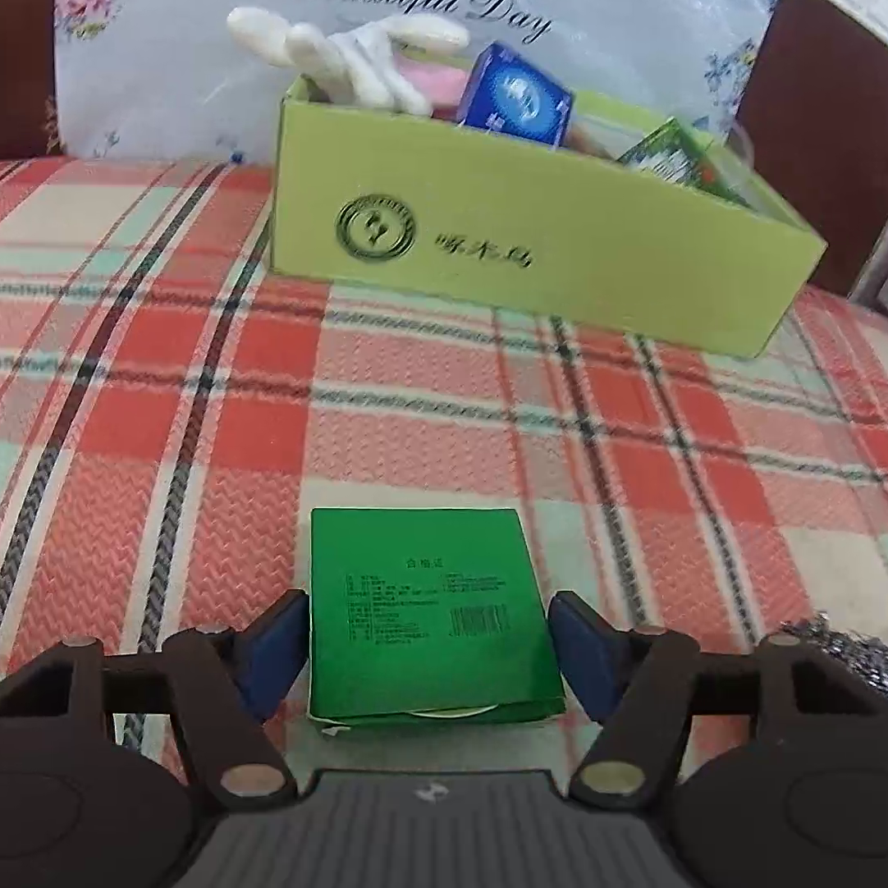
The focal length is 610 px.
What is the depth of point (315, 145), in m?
0.23
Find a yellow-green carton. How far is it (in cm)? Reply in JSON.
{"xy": [521, 250], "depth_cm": 27.1}
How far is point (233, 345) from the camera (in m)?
0.24
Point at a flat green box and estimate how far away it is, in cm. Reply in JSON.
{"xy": [423, 612], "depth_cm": 14.1}
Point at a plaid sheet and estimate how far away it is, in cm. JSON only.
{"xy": [110, 390], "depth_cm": 21.1}
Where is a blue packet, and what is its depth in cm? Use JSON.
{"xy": [516, 94], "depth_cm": 27.0}
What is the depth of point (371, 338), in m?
0.26
